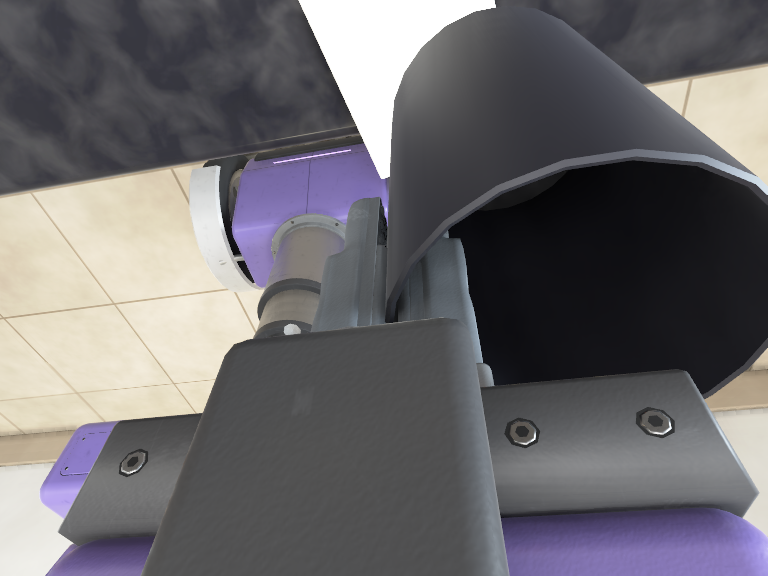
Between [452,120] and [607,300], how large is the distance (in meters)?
0.088

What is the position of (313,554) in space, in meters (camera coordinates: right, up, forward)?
(-0.006, -0.022, 0.038)

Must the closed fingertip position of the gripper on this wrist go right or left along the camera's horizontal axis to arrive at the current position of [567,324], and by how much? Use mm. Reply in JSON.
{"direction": "right", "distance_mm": 59}

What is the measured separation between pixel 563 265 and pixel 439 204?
10.9 cm

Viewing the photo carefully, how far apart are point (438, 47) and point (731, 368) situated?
137 mm

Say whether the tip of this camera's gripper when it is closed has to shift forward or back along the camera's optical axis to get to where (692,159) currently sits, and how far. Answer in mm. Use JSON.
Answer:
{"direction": "back", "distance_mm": 78}

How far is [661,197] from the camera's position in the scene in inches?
5.91

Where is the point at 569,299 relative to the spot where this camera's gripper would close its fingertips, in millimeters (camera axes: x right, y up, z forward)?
(63, -24, 15)

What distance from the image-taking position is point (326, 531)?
0.129 feet

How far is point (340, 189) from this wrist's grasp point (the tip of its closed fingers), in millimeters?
863

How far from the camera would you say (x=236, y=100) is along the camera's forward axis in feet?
1.471

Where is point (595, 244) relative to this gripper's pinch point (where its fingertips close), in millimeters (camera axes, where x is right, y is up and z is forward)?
(75, -3, 22)

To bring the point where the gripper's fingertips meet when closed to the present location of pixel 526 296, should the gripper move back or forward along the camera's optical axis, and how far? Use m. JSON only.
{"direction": "forward", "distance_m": 0.024}

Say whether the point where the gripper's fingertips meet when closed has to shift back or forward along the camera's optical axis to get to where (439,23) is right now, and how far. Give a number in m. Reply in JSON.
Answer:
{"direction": "forward", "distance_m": 0.239}

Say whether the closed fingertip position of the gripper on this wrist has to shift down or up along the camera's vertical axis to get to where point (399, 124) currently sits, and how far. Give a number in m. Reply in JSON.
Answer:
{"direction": "up", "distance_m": 0.038}

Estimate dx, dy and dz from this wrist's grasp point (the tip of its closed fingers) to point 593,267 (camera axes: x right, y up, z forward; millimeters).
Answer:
(72, -12, 17)

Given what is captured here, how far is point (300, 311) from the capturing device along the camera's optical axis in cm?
77.9

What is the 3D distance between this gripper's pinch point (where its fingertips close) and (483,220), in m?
0.081

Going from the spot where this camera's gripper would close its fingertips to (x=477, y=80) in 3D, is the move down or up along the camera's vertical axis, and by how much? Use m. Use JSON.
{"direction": "up", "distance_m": 0.036}

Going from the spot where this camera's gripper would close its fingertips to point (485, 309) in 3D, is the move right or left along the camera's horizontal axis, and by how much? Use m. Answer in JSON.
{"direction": "right", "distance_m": 0.033}
